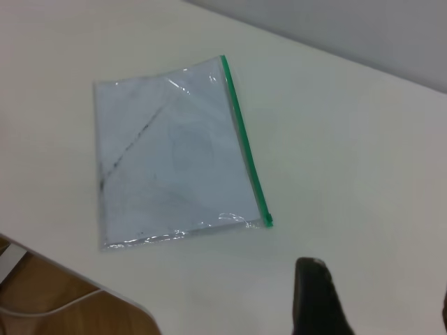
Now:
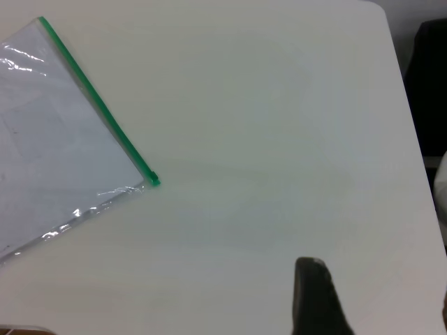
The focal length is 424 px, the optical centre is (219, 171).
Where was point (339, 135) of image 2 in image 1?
out of view
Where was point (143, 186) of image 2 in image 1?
[258, 223]
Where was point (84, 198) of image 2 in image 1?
[209, 215]
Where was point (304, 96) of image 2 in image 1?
[431, 194]
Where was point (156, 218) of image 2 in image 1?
[260, 255]
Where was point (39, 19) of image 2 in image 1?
[221, 57]
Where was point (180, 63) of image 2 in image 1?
[323, 128]
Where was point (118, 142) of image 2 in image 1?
[249, 179]
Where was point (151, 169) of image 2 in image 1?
[268, 211]
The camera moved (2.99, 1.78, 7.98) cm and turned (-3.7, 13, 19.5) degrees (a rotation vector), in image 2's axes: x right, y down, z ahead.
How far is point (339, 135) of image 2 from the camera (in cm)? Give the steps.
Same point in image 1: out of view, so can't triangulate
Estimated depth ≈ 58.5 cm
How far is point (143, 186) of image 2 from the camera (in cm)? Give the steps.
Same point in image 1: (258, 223)
Lens distortion: small
Without the rotation = (258, 223) rotated by (3.7, -13, -19.5) degrees = (174, 196)
Shift in x = 174 − 143 = 31 px
Pixels from centre = 174 − 219 = -45 px
Depth = (focal length × move right − pixels from centre × move ahead) ÷ shift = (424 × 2.99 − (-45) × 7.98) ÷ 31 = (1267.76 − (-359.1)) ÷ 31 = 1626.86 ÷ 31 = 52.5 cm
